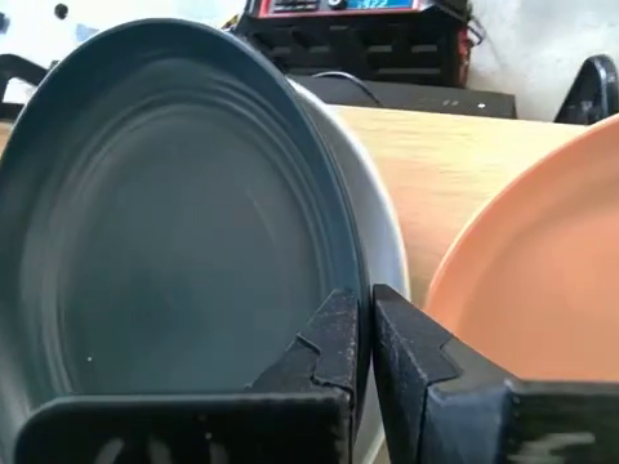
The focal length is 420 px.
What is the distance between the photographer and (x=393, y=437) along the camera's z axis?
0.079 m

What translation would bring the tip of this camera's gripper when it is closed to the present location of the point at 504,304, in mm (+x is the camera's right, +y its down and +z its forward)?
(53, 6, 33)

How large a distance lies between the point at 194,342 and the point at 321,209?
0.082 m

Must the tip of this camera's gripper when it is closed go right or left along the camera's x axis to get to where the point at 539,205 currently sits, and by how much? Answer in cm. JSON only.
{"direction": "right", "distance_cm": 6.1}

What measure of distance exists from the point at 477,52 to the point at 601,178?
122.4cm

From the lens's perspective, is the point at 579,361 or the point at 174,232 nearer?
the point at 579,361

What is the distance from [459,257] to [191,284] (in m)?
0.104

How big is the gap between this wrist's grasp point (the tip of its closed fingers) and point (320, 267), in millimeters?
27

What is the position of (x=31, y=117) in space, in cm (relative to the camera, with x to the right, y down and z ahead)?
(-12.0, -4.9, 18.3)

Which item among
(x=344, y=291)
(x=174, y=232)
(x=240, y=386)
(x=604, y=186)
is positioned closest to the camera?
(x=344, y=291)

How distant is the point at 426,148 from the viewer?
177mm

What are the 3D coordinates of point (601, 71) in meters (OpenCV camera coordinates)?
(0.179, -0.098, 0.247)

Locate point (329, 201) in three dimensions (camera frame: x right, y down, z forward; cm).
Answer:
(0.6, -0.9, 12.0)

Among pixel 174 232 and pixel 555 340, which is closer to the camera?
pixel 555 340

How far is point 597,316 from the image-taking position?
0.135m

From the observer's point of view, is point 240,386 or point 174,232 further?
point 174,232

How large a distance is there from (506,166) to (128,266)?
0.543 feet

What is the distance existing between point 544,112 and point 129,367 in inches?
47.51

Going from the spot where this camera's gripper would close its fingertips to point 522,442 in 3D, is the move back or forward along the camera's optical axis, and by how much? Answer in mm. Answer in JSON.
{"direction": "back", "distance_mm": 72}

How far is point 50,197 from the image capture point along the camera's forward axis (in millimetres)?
202

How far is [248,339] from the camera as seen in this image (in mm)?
154

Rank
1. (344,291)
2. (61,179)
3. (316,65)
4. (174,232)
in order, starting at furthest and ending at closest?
(316,65), (61,179), (174,232), (344,291)

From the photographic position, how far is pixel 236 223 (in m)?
0.158

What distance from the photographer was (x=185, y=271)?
172 millimetres

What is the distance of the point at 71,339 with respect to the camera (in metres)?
0.199

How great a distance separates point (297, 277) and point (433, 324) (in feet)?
0.222

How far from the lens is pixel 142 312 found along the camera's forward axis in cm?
18.3
